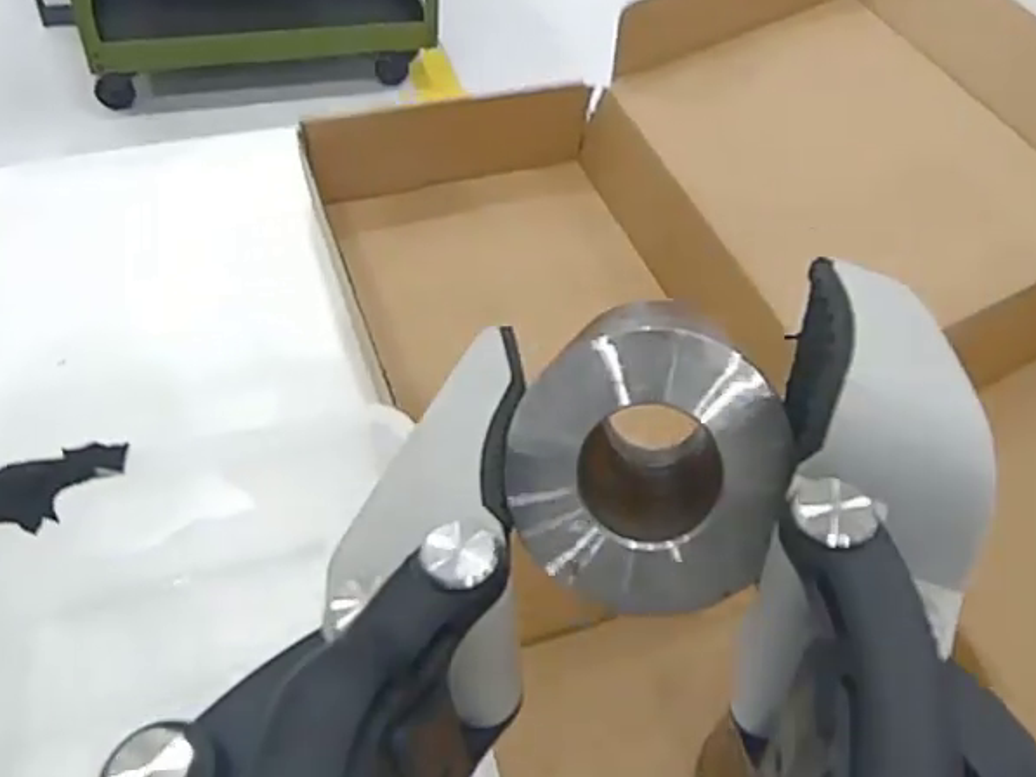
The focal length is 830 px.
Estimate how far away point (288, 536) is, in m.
0.418
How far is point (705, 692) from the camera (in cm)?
38.6
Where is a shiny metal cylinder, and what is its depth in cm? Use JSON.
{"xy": [641, 517], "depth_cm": 11.0}
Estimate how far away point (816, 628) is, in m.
0.084
